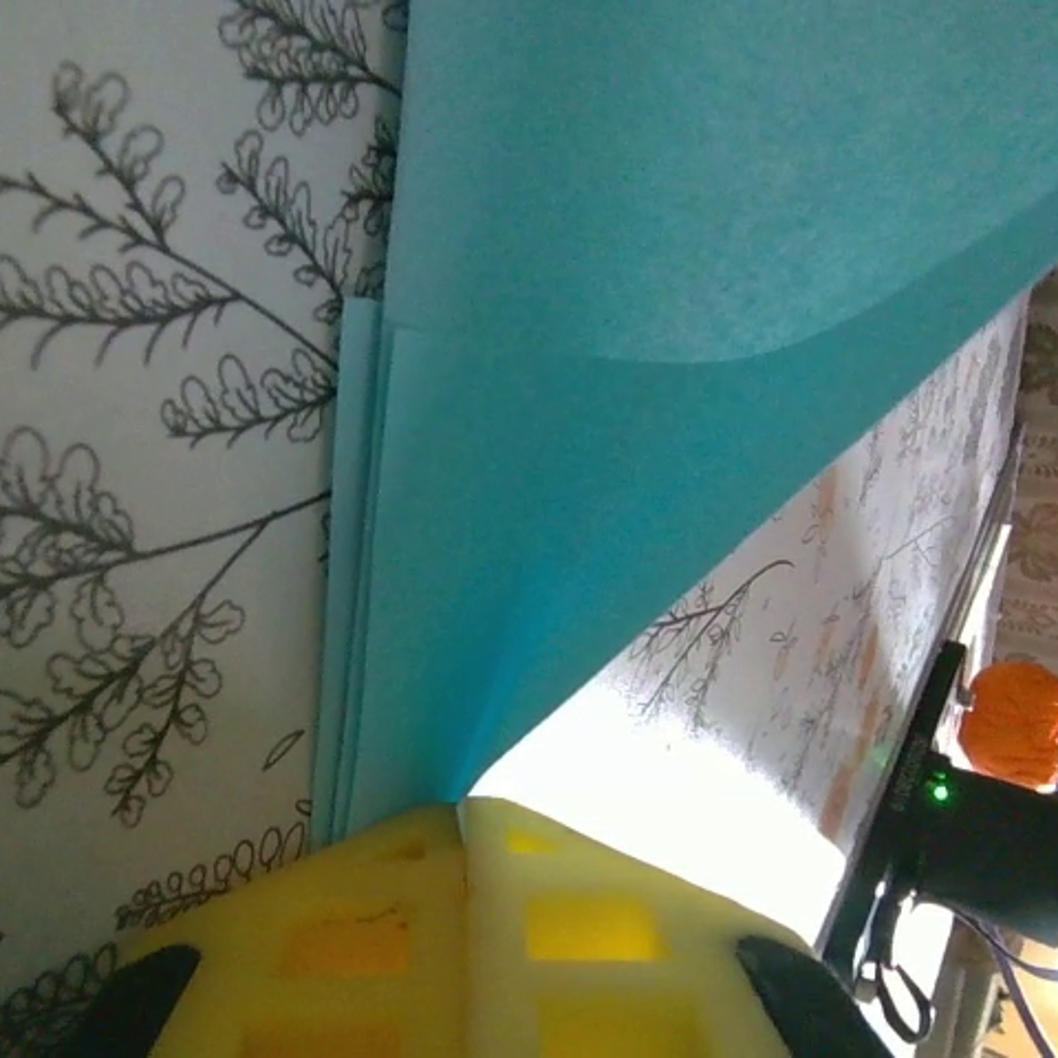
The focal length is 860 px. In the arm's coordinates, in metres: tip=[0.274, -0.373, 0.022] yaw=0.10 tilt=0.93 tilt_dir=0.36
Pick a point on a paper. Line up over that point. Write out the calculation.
Paper: pixel (688, 329)
Spot straight below the gripper: (426, 826)
Error right in the picture ≈ 0.013 m
Error up in the picture ≈ 0.054 m
Picture right, in the arm's axes = (cos(yaw), sin(yaw)) = (cos(0.10), sin(0.10)) = (0.995, 0.100)
Picture up, in the arm's axes = (-sin(yaw), cos(yaw)) = (-0.100, 0.995)
Move = error right × picture right + error up × picture up = 0.013 × (0.995, 0.100) + 0.054 × (-0.100, 0.995) = (0.008, 0.055) m
New position = tip + move = (0.274, -0.373) + (0.008, 0.055) = (0.282, -0.318) m
Length of the move = √(0.008² + 0.055²) = 0.056 m
Already lined up (within 0.02 m)? 0.056 ≥ 0.02, so no
